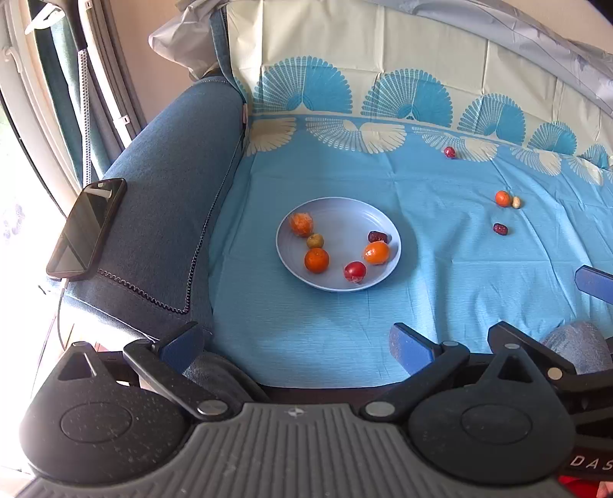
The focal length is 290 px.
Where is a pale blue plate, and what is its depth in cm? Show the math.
Pixel: (343, 220)
Opposite edges: (276, 244), (400, 244)
Size in the image = 400 - 276 = 124 px
Real size ≈ 19.8 cm
Distance from the camera = focal length × real size / size in the image = 290 × 19.8 / 124 = 46.3 cm
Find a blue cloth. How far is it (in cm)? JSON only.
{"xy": [458, 279], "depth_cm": 40.8}
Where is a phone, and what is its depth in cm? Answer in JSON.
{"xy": [77, 249], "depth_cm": 25.8}
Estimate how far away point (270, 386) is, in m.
0.338
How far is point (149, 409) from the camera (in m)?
0.054
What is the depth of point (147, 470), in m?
0.036
